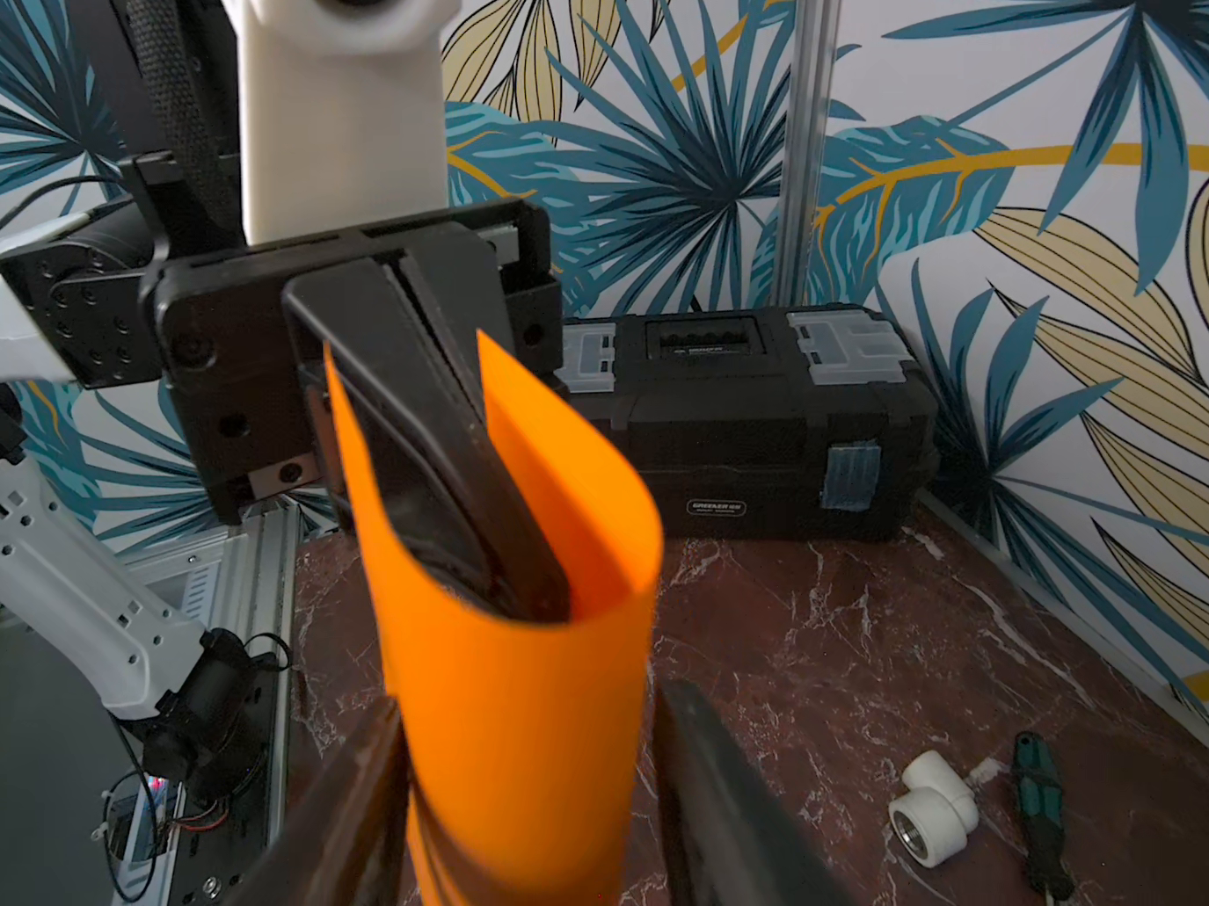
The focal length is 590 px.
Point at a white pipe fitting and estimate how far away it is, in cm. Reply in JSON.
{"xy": [931, 815], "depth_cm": 41.8}
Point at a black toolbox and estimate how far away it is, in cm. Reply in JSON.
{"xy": [767, 412], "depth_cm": 56.8}
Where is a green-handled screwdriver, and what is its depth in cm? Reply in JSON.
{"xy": [1030, 764], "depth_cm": 43.8}
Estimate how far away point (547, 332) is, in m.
0.172
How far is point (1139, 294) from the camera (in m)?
0.459
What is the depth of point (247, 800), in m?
0.507
